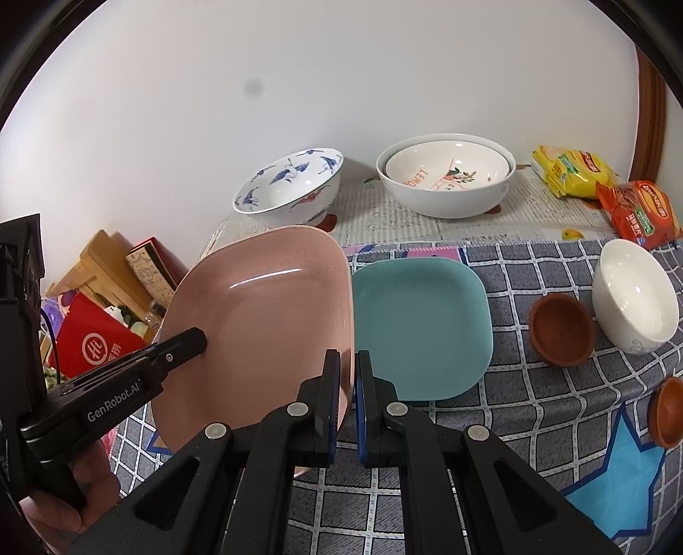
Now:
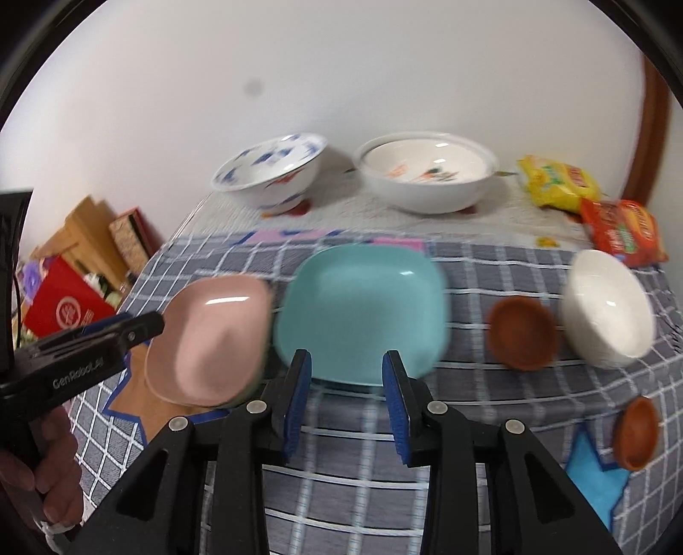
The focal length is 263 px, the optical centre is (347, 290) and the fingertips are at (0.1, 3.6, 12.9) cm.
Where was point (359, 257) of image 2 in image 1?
[398, 271]
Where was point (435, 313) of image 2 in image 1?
[477, 319]
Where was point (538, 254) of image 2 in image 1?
[565, 248]
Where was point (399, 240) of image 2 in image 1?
[433, 250]
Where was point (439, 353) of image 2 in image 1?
[488, 360]
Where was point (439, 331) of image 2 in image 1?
[486, 338]
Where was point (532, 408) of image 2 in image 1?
[575, 401]
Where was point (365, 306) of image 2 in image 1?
[412, 320]
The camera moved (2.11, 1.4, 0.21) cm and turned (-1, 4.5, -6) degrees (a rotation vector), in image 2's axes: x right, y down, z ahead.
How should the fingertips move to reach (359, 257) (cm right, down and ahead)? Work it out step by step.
Match in image 1: (398, 271)
Lens distortion: small
With the camera's turn undone = (398, 271) rotated by (1, -4.5, 6) degrees = (379, 271)
Shift in x = 379 - 359 = 20 px
Pixels from centre = 379 - 347 = 32 px
Depth = (focal length * move right - pixels from centre * move ahead) / shift = (263 * 2.11 - 32 * 0.21) / 20 = (554.93 - 6.72) / 20 = 548.21 / 20 = 27.4 cm
Right of the camera = (x - centre x) * depth / focal length = (359 - 347) * 27.4 / 263 = 1.3 cm
Down from the camera = (y - centre y) * depth / focal length = (257 - 290) * 27.4 / 263 = -3.4 cm
Offset = (right, down, depth) - fingertips = (1.3, -3.4, 27.4) - (0.1, 3.6, 12.9) = (1.2, -7.0, 14.5) cm
Would the fingertips close on that exact spot? no
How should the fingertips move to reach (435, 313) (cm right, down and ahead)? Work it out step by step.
Match in image 1: (477, 319)
Lens distortion: too large to triangulate
Depth by eye: about 21.2 cm
Right of the camera: about 7.4 cm
Down from the camera: about 1.9 cm
Offset = (right, down, depth) - fingertips = (7.4, 1.9, 21.2) - (0.1, 3.6, 12.9) = (7.3, -1.7, 8.3) cm
Would the fingertips close on that exact spot? no
